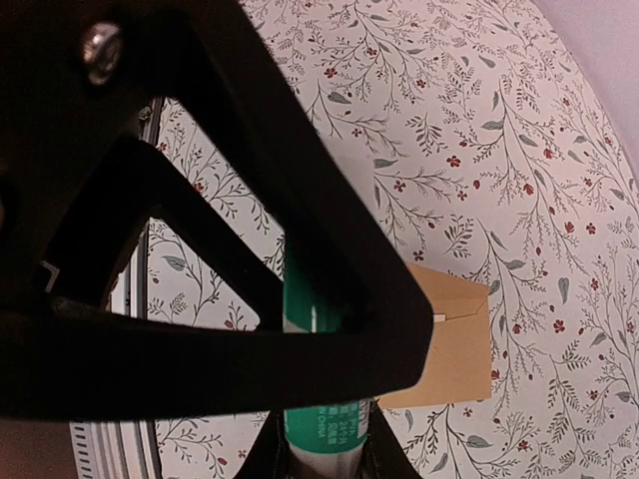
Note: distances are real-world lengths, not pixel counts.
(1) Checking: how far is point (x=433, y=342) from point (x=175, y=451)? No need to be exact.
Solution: 306 mm.
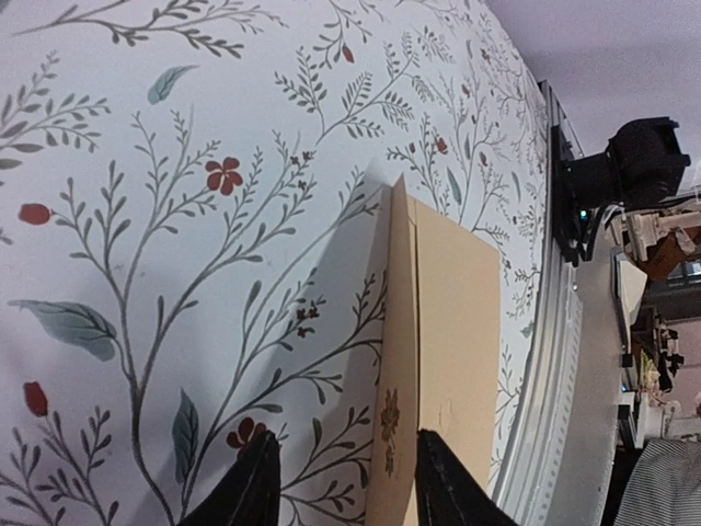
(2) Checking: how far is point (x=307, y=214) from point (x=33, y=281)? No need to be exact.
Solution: 97 mm.
